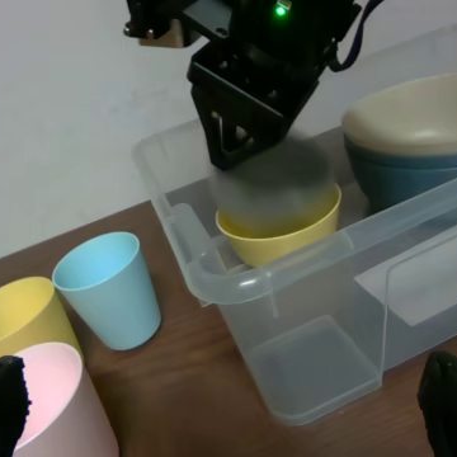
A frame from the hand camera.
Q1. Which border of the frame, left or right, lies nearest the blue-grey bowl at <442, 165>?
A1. Right.

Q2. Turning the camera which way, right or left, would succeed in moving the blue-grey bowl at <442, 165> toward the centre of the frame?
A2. Right.

